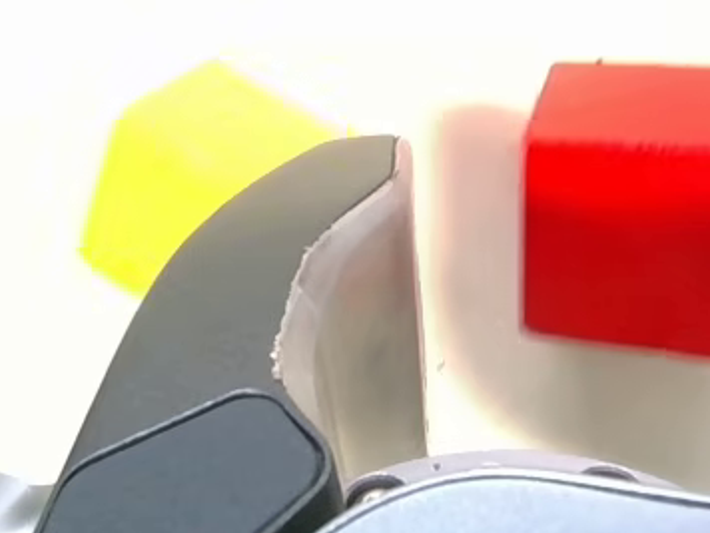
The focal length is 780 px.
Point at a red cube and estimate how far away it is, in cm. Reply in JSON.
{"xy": [653, 208], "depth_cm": 12.8}
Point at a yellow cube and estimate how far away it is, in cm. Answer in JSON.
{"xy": [182, 188], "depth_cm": 15.1}
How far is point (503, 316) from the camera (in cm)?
19.2
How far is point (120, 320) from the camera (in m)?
0.23
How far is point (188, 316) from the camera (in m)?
0.08
